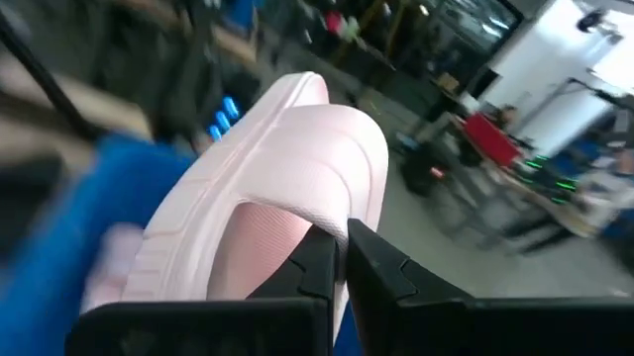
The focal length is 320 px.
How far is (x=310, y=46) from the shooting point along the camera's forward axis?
15.972 ft

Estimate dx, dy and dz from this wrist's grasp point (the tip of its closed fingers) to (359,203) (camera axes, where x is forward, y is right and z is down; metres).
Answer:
(0.004, 0.005, -0.009)

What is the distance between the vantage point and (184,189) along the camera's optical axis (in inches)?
4.29

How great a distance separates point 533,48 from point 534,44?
2.34 inches

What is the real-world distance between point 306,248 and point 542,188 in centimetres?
387.3

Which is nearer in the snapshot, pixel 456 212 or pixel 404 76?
pixel 456 212

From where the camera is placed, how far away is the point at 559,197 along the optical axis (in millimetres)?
3252

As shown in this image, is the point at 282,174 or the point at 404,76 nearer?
the point at 282,174

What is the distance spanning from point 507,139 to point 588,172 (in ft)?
3.80

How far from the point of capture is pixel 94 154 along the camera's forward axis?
0.67m

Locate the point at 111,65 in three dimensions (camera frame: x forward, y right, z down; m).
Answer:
(1.582, -1.003, -0.547)

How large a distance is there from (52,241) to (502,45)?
18.395 feet

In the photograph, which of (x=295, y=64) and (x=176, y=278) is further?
(x=295, y=64)

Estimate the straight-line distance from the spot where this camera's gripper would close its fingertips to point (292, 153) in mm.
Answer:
33

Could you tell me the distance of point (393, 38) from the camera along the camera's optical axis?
477.4 cm

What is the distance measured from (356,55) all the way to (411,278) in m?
5.21

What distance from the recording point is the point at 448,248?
3194 millimetres

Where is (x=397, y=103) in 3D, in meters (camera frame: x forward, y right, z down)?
(5.320, 1.363, -1.205)

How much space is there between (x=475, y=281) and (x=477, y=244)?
730 millimetres

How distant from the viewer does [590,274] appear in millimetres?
4561

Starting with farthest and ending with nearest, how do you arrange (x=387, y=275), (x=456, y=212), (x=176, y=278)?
(x=456, y=212) > (x=176, y=278) > (x=387, y=275)

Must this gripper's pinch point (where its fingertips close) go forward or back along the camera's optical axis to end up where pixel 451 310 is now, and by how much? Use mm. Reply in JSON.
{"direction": "back", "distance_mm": 67}

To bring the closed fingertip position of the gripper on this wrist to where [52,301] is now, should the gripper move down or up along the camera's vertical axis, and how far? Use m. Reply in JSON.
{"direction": "down", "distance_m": 0.118}

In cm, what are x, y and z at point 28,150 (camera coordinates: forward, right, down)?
(60.0, -53.7, -4.8)

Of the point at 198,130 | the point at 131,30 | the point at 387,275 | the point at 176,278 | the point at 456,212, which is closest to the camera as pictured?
the point at 387,275

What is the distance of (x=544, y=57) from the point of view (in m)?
4.25

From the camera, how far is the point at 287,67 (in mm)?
4583
